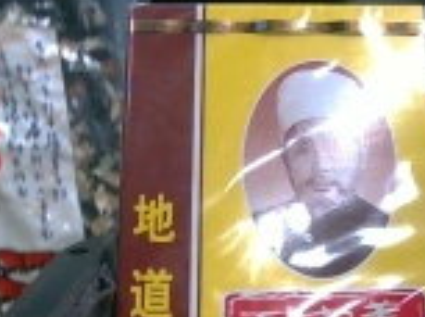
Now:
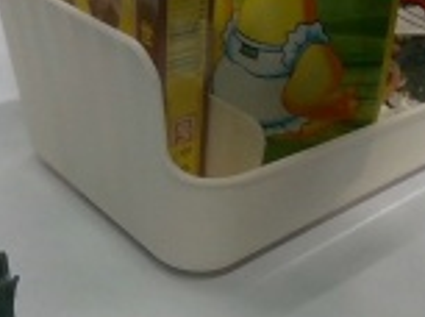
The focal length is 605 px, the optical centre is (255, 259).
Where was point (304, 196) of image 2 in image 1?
out of view
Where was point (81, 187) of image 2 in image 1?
out of view
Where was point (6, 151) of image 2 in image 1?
out of view
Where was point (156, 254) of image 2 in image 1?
out of view
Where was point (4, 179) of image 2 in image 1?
out of view
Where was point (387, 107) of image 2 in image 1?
out of view
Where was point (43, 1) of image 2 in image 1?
out of view
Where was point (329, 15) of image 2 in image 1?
out of view
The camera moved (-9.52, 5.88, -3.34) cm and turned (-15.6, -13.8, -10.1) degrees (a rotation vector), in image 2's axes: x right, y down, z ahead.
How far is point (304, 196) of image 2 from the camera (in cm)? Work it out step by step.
Match in image 1: out of view, so can't triangulate
Depth ≈ 24.0 cm
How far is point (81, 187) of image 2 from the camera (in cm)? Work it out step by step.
Match in image 1: out of view, so can't triangulate
Depth ≈ 25.9 cm
